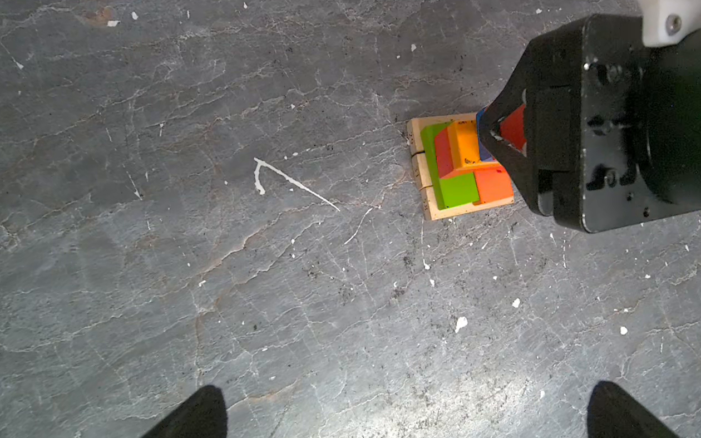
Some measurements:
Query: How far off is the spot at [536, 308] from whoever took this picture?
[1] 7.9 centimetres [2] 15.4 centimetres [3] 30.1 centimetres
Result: [3] 30.1 centimetres
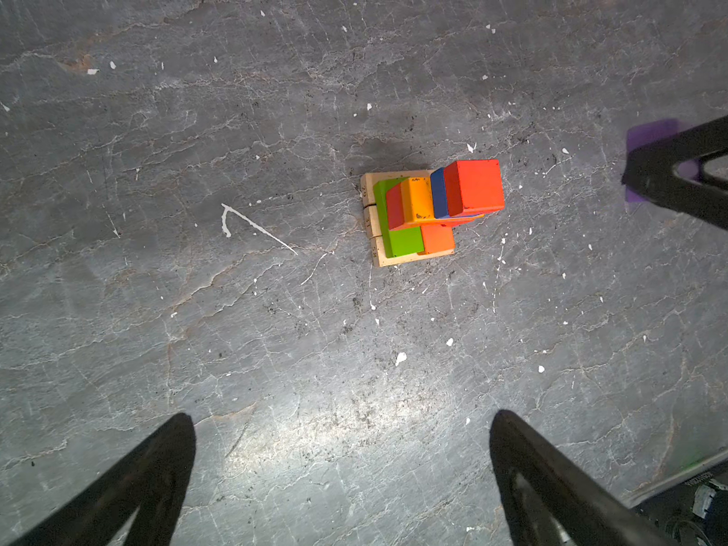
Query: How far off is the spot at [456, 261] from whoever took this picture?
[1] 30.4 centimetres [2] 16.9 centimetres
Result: [1] 30.4 centimetres
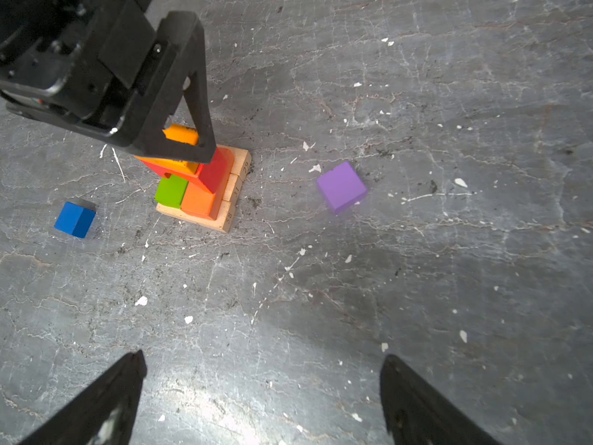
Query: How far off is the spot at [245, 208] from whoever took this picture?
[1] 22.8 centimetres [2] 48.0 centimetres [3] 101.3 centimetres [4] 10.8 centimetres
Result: [1] 22.8 centimetres
